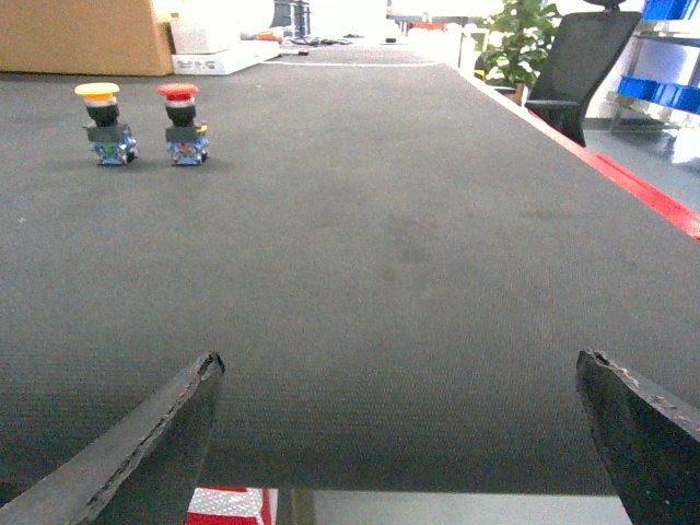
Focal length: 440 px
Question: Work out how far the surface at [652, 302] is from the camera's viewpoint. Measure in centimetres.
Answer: About 26.3 cm.

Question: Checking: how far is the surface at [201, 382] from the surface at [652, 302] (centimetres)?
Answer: Around 27.2 cm, point to point.

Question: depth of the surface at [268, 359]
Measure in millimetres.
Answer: I'd say 223 mm.

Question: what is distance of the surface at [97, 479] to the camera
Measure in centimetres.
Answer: Its depth is about 6.4 cm.

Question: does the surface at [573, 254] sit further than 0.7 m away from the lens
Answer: No.

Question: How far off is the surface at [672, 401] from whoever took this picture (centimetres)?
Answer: About 8.1 cm.

